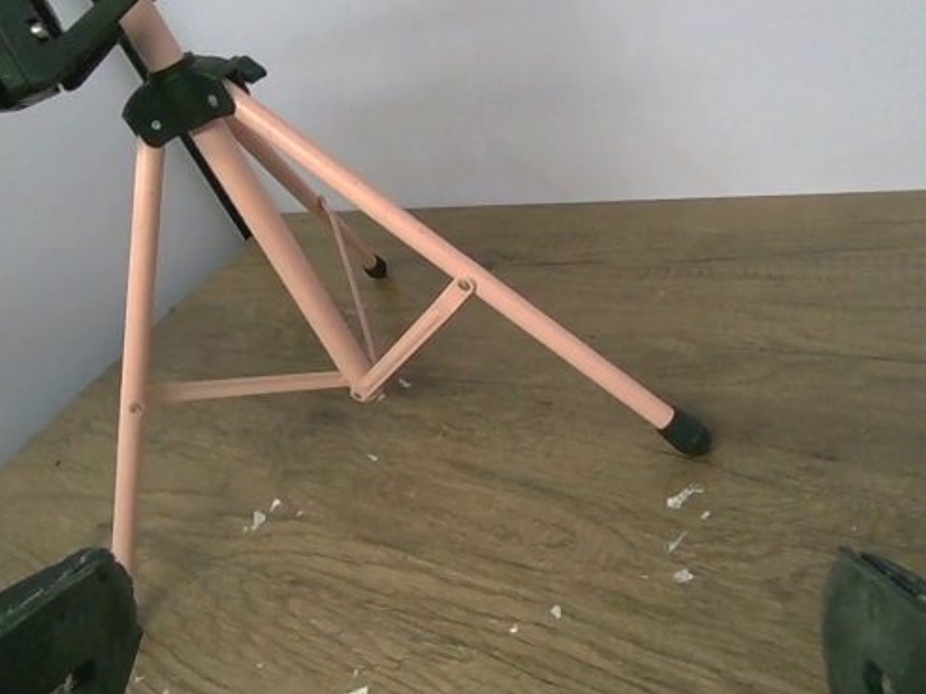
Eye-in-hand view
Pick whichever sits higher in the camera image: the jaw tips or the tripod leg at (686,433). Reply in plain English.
In the camera image, the tripod leg at (686,433) appears higher than the jaw tips.

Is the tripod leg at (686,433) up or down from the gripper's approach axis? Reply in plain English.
In gripper coordinates, pointing straight at the tripod leg at (686,433) requires the gripper to move down.

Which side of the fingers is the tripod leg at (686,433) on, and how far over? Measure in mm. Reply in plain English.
Probably 112 millimeters to the right.

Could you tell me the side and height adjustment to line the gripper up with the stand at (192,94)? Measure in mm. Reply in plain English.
140 millimeters to the left and 25 millimeters up should do it.

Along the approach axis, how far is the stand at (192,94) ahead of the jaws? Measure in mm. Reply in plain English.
I'd say 299 millimeters.

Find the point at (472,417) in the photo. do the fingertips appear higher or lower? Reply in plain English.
In the photo, the fingertips appear lower than the point at (472,417).

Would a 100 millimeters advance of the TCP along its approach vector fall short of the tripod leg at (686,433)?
yes

